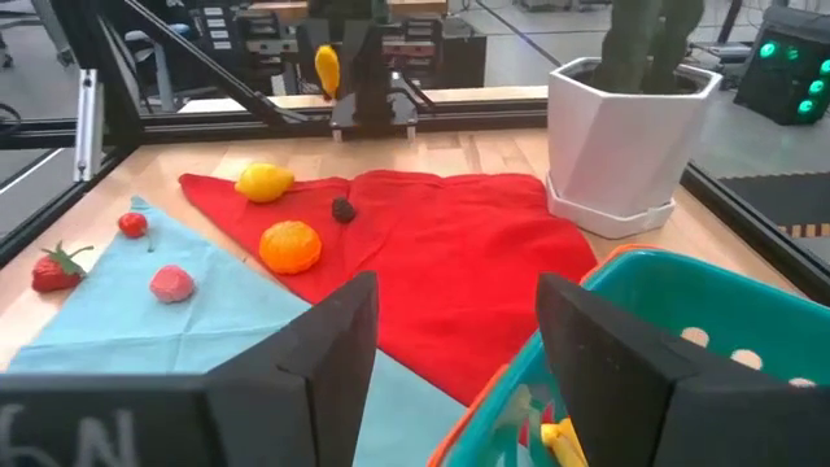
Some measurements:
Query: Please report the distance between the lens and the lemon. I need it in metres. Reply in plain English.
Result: 0.457 metres or so.
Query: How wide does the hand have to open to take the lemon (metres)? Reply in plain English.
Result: Something like 0.046 metres.
